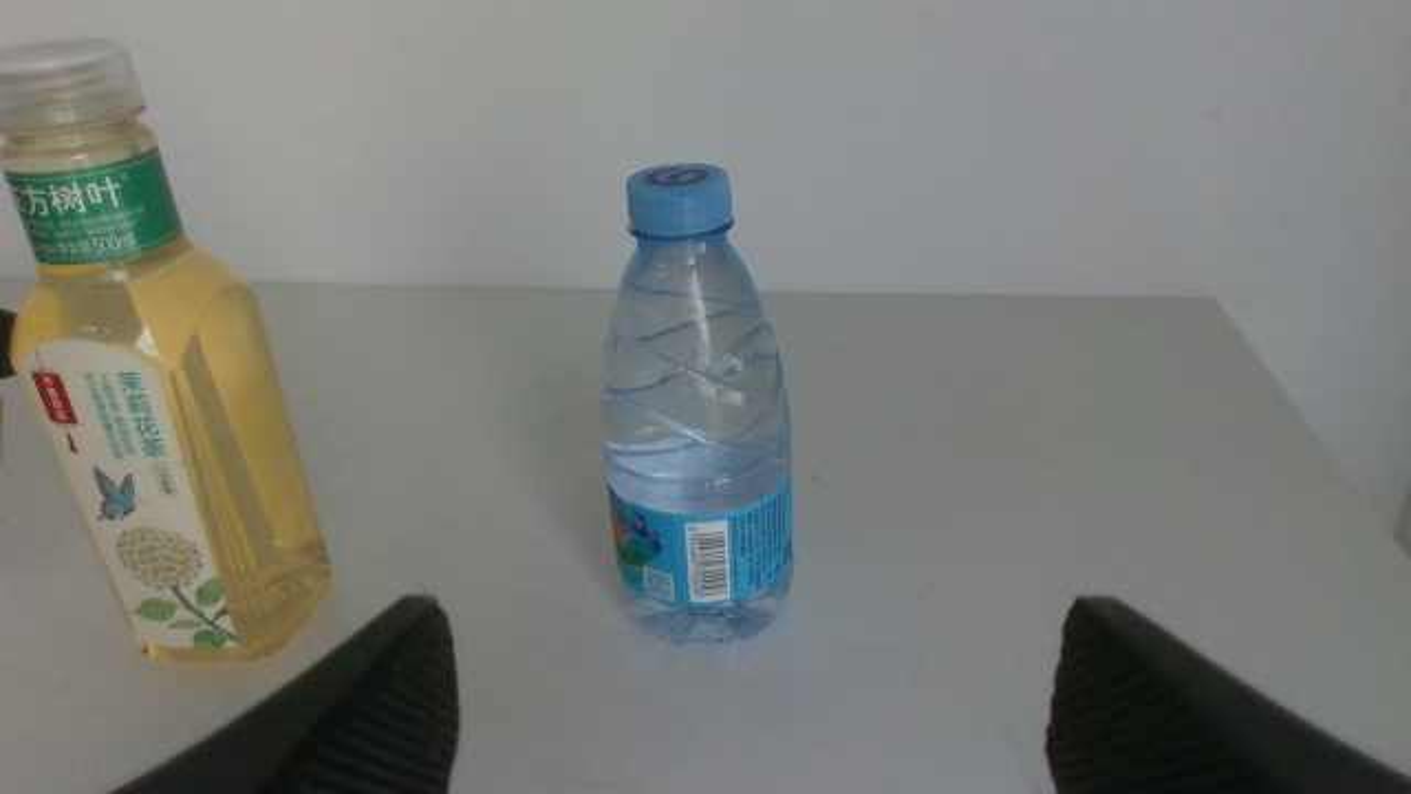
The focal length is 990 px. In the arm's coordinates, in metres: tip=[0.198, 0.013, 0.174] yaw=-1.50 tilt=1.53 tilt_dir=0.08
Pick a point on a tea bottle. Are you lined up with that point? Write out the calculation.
Tea bottle: pixel (153, 378)
Where the gripper would land if lowered vertically: below the image
Error right in the image ≈ -0.173 m
Error up in the image ≈ 0.177 m
Image right, in the arm's axes = (cos(yaw), sin(yaw)) = (cos(-1.50), sin(-1.50)) = (0.071, -0.997)
Image up, in the arm's axes = (-sin(yaw), cos(yaw)) = (0.997, 0.071)
Move = error right · image right + error up · image up = -0.173 · (0.071, -0.997) + 0.177 · (0.997, 0.071) = (0.164, 0.185) m
Target = tip + move = (0.198, 0.013) + (0.164, 0.185) = (0.362, 0.198) m
Length of the move = √(0.164² + 0.185²) = 0.247 m
Lined up (within 0.02 m)? 0.247 ≥ 0.02, so no
